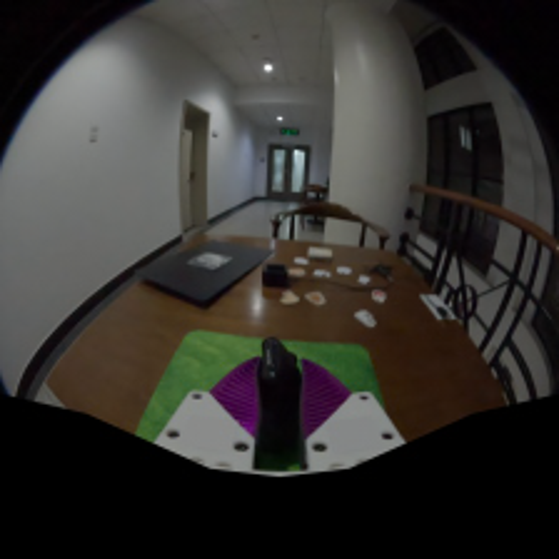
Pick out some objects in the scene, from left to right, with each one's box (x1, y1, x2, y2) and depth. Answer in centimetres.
- black laptop: [137, 242, 272, 307], 42.9 cm
- green mat: [137, 332, 384, 442], 24.8 cm
- small black box: [262, 265, 289, 287], 42.4 cm
- wooden chair: [272, 202, 389, 250], 127.2 cm
- white box: [307, 247, 332, 260], 57.8 cm
- small white packet: [354, 309, 377, 327], 35.9 cm

